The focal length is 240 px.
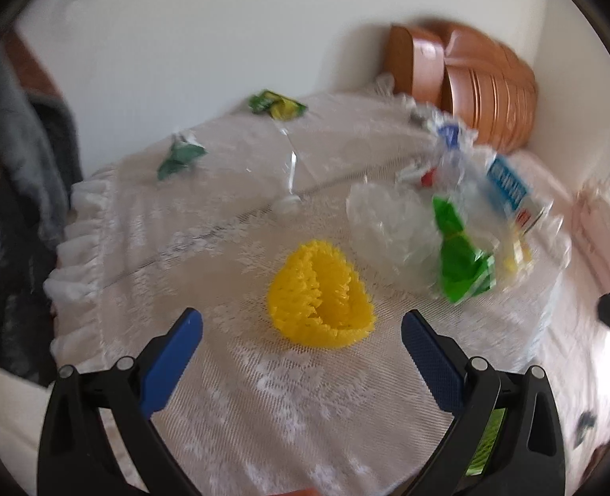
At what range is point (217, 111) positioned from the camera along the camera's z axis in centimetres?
41.7

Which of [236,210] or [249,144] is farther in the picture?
[249,144]

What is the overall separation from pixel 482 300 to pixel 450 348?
181 millimetres

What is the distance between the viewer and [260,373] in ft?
0.555

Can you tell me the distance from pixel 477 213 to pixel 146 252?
16.23 inches

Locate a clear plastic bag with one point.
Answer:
(389,223)

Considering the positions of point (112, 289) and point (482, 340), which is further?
point (112, 289)

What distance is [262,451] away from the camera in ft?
0.433

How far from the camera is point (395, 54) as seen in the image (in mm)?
408

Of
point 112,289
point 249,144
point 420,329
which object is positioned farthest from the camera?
point 249,144

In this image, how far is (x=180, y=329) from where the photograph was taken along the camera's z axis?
8.6cm

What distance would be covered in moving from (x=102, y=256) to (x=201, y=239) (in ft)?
0.471

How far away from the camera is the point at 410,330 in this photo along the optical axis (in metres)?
0.101

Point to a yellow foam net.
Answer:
[321,296]

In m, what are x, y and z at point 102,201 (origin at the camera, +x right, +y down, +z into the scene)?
(-0.318, -0.074, 0.280)

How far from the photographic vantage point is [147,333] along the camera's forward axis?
0.181m

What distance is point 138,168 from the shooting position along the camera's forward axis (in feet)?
1.094

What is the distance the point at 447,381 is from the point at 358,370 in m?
0.118

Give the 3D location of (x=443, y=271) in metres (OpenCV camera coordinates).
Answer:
(0.119, 0.020, 0.185)
